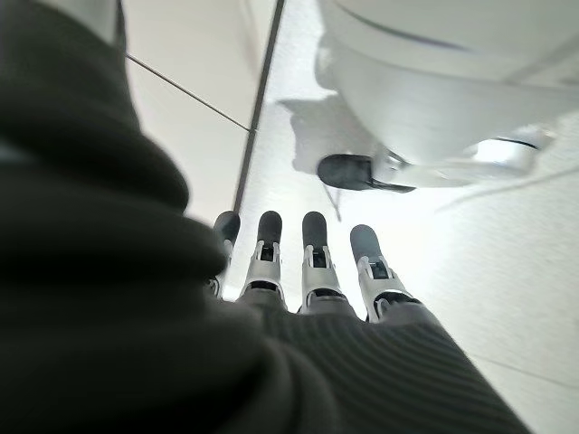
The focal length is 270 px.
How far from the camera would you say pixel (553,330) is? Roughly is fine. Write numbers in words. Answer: Forty-three centimetres
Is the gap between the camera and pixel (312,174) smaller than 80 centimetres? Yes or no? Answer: Yes
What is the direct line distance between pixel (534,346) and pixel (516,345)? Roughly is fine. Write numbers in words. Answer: Three centimetres
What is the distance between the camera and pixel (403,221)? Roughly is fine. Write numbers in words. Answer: Fifty-one centimetres
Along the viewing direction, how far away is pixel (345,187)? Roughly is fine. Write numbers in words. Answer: Fifty-two centimetres
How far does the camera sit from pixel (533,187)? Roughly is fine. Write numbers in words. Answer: Forty-four centimetres
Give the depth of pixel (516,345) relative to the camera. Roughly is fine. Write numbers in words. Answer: Forty-five centimetres
